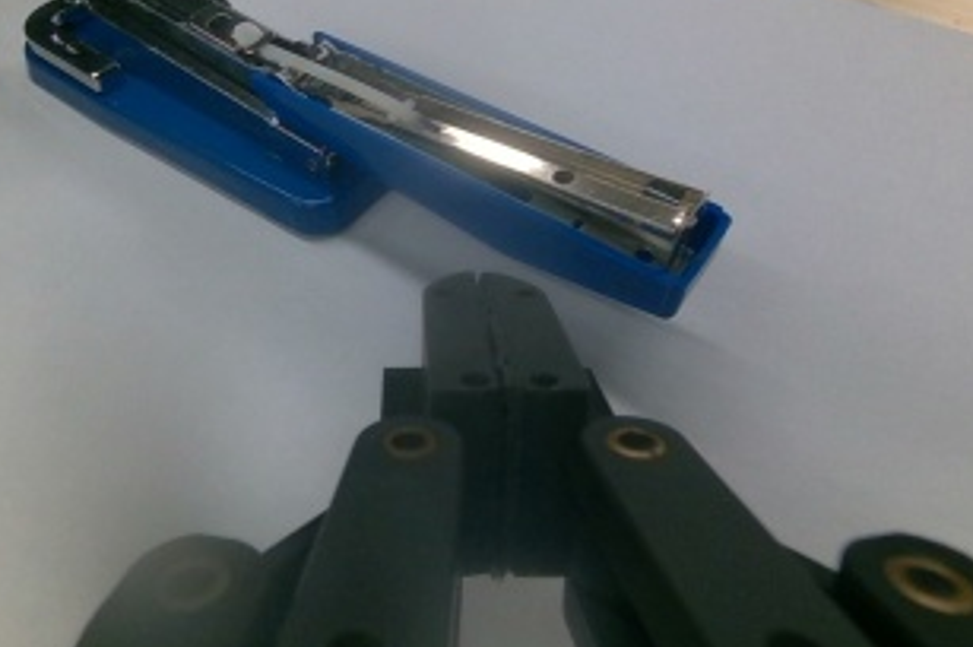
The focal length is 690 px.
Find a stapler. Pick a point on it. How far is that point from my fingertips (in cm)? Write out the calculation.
Where the fingertips would meet: pixel (471, 327), depth ~ 11.2 cm
Stapler: pixel (299, 122), depth ~ 17.0 cm
Ahead = object depth - fingertip depth = 17.0 - 11.2 = 5.8 cm
Right of the fingertips ~ -3.8 cm
Down from the fingertips ~ -4.7 cm
Total distance = sqrt(ahead**2 + right**2 + down**2) = sqrt(5.8**2 + (-3.8)**2 + (-4.7)**2) = 8.4 cm
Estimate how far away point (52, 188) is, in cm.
19.1
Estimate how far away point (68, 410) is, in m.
0.149
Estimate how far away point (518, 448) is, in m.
0.078
